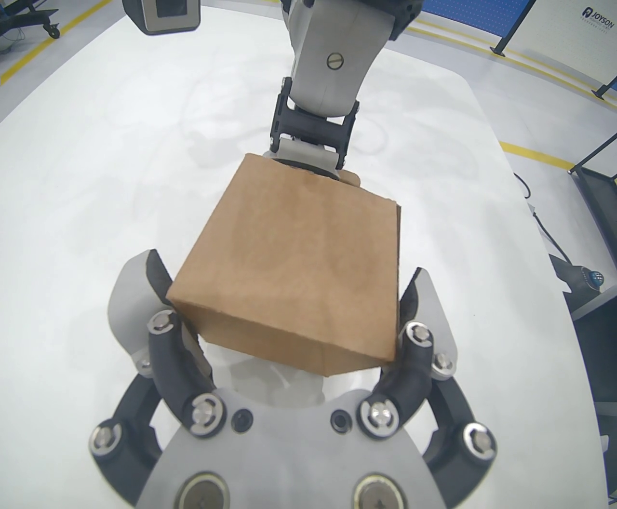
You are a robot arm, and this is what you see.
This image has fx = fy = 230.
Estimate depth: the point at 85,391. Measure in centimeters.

12.4

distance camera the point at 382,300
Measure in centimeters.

8.8

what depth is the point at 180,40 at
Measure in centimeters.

30.1

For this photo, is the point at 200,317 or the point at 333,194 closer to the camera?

point at 200,317

